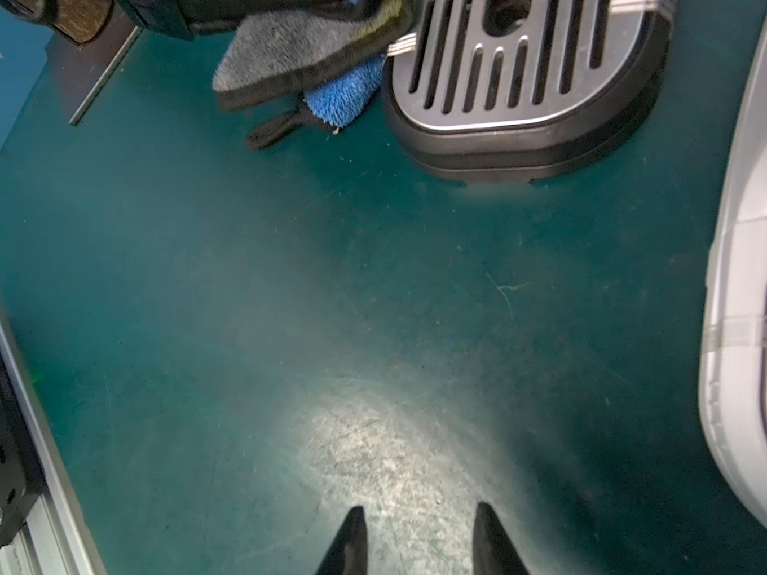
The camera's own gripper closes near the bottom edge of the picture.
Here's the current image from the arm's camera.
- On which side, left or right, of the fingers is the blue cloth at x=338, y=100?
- left
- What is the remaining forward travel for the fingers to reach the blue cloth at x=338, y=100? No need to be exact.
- 0.17 m
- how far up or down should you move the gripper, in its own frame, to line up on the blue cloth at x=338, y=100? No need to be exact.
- up by 0.10 m
